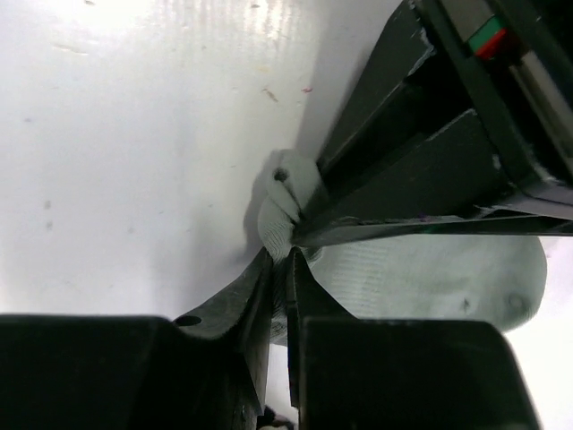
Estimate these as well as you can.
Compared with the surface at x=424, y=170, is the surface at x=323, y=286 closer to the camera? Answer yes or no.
No.
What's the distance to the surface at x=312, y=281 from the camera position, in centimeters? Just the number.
10.5
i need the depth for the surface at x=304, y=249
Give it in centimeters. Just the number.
14.2
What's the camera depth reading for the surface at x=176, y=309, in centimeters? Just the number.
15.2
